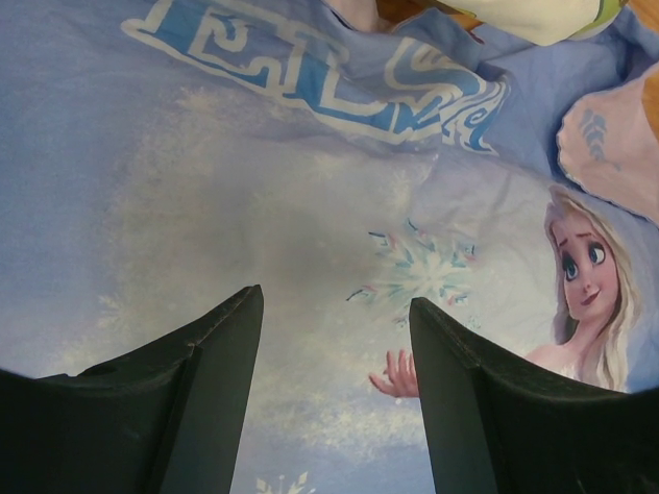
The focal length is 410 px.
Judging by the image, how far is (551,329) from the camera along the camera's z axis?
23.6 centimetres

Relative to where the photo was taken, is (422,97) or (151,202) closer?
(151,202)

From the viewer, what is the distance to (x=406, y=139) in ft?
0.63

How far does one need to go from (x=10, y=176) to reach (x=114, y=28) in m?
0.07

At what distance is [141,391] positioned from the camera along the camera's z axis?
0.196ft

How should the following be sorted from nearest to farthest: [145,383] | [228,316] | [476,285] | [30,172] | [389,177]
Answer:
[145,383] < [228,316] < [30,172] < [389,177] < [476,285]

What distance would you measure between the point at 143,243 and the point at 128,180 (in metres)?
0.02

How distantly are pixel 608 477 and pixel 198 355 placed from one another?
2.83 inches

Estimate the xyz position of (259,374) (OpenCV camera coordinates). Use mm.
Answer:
(-30, 54, 171)

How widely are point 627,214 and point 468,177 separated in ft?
0.49

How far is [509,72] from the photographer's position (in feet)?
0.89

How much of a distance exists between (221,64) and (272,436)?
16.0 centimetres

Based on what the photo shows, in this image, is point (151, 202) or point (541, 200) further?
point (541, 200)

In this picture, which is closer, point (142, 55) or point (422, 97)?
point (142, 55)

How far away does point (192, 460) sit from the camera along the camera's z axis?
8.2 centimetres

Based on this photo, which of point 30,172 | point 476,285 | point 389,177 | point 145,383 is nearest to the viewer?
point 145,383

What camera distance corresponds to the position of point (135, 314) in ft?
0.48

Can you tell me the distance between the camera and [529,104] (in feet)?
0.99

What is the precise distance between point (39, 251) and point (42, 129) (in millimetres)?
40

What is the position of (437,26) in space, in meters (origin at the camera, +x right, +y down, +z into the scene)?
(0.063, -0.128, 0.234)

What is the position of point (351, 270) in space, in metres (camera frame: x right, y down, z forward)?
(0.011, 0.011, 0.190)

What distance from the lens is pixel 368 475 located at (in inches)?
7.92

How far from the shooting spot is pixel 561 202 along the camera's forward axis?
0.24 metres
